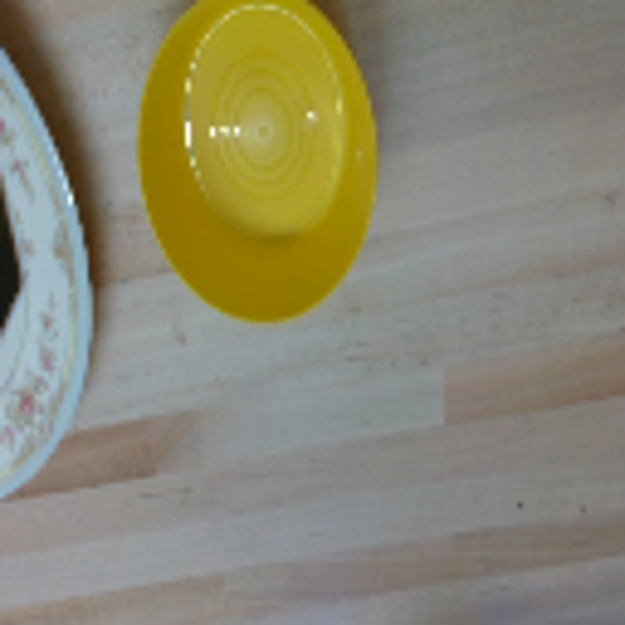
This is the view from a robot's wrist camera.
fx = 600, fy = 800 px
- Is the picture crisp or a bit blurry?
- A bit blurry
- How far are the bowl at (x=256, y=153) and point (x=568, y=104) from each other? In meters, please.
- Around 0.166 metres
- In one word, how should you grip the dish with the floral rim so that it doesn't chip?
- Gently
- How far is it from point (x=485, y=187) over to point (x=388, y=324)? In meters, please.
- Around 0.082 metres
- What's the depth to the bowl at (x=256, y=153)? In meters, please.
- Around 0.321 metres
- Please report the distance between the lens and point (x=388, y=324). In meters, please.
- Around 0.367 metres
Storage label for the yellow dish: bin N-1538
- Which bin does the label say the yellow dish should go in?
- The yellow dish should go in bin N-1538.
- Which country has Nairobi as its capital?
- Kenya
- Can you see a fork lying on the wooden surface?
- No, there is no fork.
